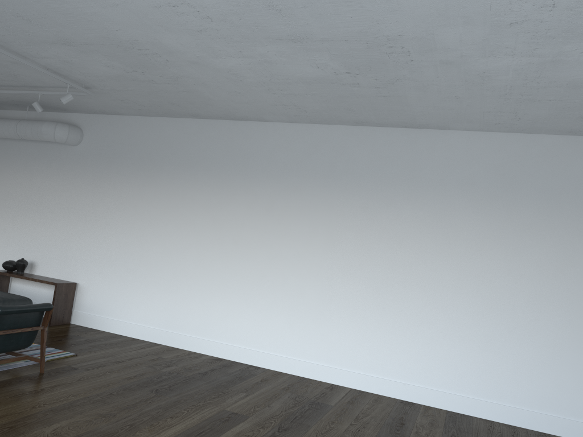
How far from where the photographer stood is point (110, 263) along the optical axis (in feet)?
24.5

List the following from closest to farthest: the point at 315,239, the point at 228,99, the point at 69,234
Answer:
the point at 228,99 < the point at 315,239 < the point at 69,234

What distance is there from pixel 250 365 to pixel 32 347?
8.52 ft

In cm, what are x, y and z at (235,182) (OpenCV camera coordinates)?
(-77, -49, 691)

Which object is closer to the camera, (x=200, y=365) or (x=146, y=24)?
(x=146, y=24)

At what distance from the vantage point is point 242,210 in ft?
22.4

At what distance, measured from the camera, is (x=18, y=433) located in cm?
359

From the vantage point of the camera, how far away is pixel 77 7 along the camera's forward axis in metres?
3.99

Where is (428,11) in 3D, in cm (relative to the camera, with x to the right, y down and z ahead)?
(89, -136, 330)

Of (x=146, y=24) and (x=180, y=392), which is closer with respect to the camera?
(x=146, y=24)

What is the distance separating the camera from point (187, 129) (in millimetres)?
7265

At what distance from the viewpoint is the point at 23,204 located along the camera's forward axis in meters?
8.18

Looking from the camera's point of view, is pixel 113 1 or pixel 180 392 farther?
pixel 180 392

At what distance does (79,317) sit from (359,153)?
4.79m

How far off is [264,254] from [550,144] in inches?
143

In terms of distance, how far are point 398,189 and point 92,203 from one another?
461 centimetres

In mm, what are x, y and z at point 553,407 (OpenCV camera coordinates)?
(2783, 2004, 5360)

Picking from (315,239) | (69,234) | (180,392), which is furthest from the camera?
(69,234)

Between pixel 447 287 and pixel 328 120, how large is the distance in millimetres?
2480

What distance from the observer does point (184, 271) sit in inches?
277

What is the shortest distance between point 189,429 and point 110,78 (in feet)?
13.0

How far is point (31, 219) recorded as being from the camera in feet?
26.5

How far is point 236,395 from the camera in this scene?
519 cm
